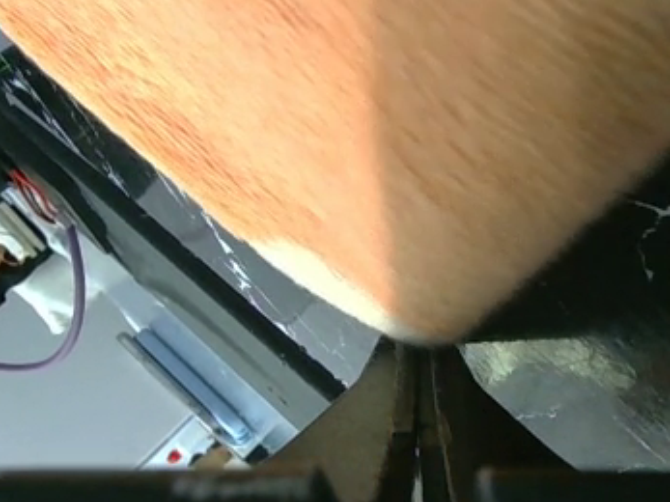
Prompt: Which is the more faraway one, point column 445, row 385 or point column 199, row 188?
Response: Point column 199, row 188.

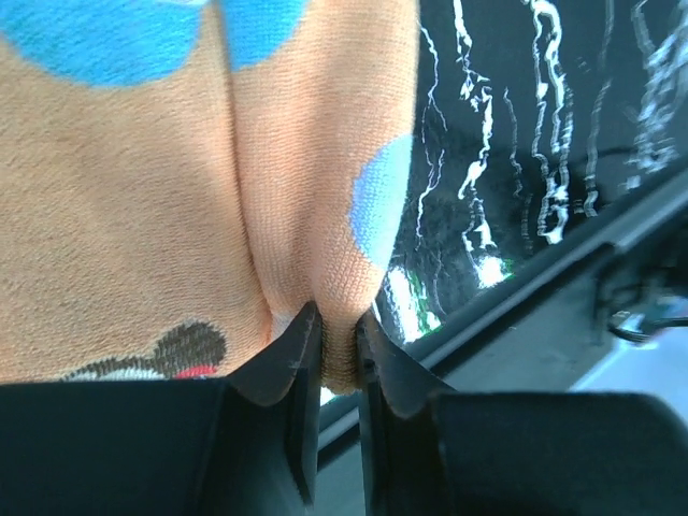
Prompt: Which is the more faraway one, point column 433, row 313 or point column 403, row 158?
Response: Point column 433, row 313.

